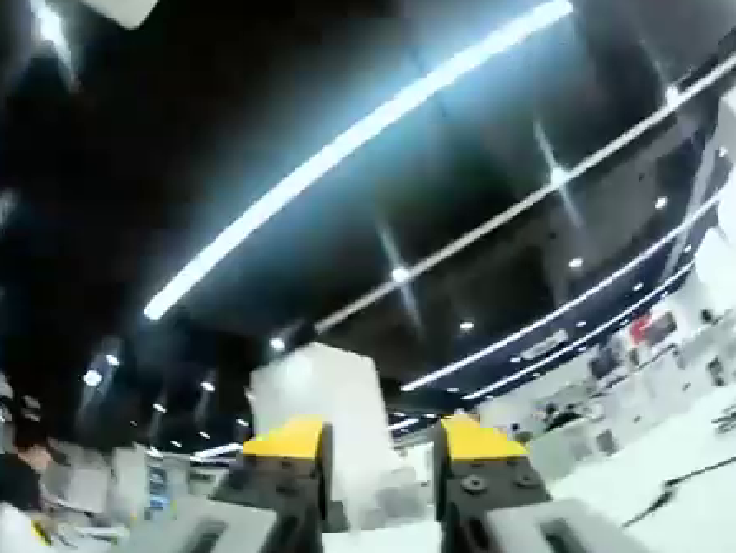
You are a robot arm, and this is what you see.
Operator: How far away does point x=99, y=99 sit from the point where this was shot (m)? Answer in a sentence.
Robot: The camera's distance to point x=99, y=99 comes out to 1.52 m.
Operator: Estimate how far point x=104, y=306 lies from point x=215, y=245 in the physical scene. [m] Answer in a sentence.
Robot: The vector from point x=215, y=245 to point x=104, y=306 has a length of 2.06 m.
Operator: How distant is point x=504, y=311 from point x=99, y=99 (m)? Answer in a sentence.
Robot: The 3D distance between point x=99, y=99 and point x=504, y=311 comes to 4.76 m.
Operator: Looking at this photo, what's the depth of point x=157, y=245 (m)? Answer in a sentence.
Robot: Looking through the camera, point x=157, y=245 is about 2.54 m away.
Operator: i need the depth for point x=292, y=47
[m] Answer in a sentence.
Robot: Point x=292, y=47 has a depth from the camera of 1.61 m.
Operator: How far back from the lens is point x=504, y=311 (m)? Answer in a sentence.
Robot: Measured from the camera, point x=504, y=311 is 4.31 m away.
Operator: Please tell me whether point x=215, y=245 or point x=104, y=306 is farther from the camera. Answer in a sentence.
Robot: Between point x=215, y=245 and point x=104, y=306, the one lying at greater depth is point x=104, y=306.
